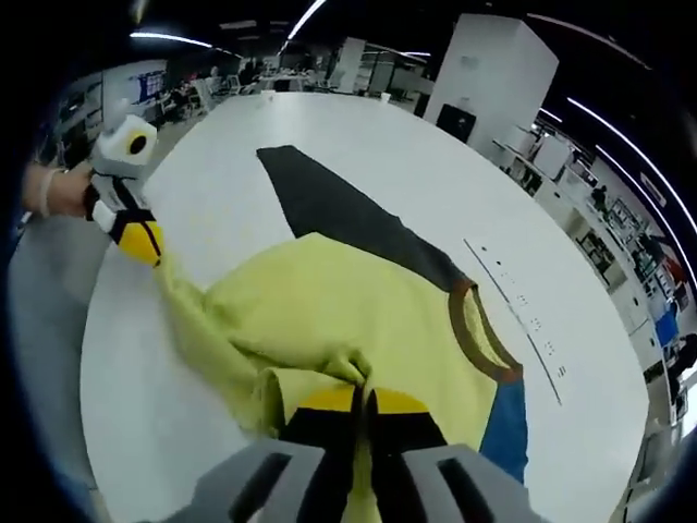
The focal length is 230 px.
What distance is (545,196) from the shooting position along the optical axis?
1427 mm

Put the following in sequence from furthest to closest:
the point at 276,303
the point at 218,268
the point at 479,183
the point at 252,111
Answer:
1. the point at 252,111
2. the point at 479,183
3. the point at 218,268
4. the point at 276,303

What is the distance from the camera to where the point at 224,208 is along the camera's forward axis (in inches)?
10.53

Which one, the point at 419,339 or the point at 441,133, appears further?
the point at 441,133

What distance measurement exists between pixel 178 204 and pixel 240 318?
0.25 metres

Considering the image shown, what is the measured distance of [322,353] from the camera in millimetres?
172

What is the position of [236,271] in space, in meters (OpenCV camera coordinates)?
(-0.114, -0.007, 0.191)

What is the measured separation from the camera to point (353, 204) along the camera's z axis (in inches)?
12.79

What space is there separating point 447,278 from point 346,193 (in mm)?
198

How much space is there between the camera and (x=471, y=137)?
195.4cm

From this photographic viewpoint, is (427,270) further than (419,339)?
Yes

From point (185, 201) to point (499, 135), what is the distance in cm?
280.5

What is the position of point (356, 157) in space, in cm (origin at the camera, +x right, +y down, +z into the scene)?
(-0.7, -26.1, 44.7)

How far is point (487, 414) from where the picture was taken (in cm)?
16.6

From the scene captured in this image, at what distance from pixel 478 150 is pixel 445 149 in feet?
6.28

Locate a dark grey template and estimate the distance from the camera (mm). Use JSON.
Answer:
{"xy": [327, 207], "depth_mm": 307}

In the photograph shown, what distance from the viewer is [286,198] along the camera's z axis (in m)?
0.30

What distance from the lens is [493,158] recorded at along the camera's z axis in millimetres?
2017
